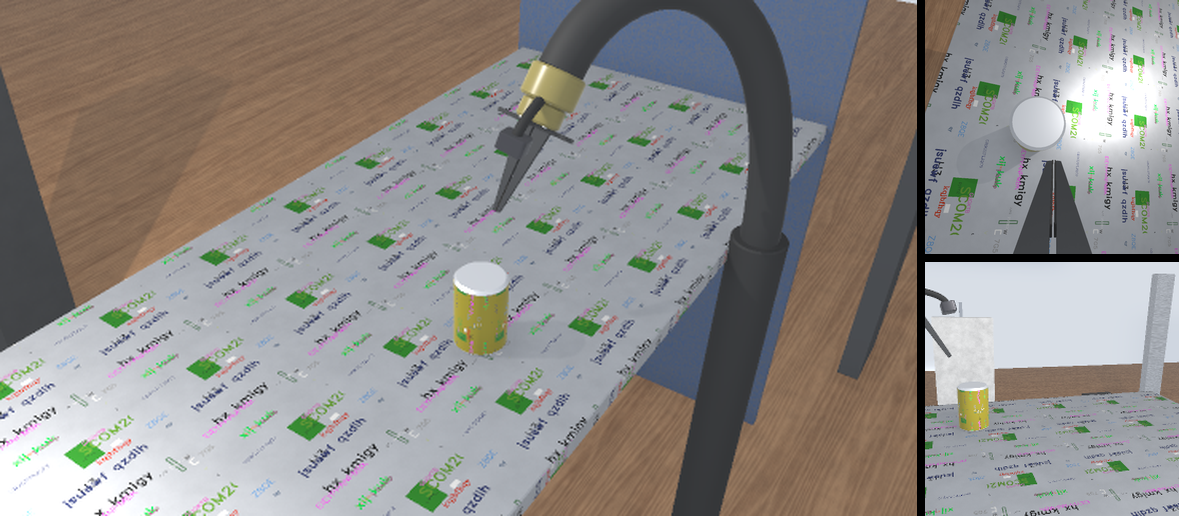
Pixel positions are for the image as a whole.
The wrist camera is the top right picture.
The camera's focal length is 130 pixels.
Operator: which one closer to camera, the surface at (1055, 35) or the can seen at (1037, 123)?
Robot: the can seen at (1037, 123)
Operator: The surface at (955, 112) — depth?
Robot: 25.9 cm
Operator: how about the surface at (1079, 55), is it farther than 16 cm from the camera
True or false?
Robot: true
